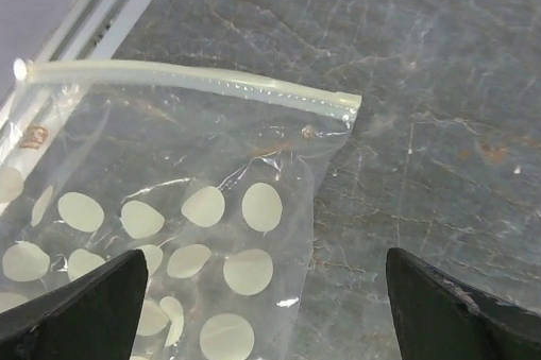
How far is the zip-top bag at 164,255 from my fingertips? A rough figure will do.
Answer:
6 in.
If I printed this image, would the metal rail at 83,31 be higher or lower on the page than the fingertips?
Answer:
Higher.
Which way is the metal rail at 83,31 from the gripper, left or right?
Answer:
Left.
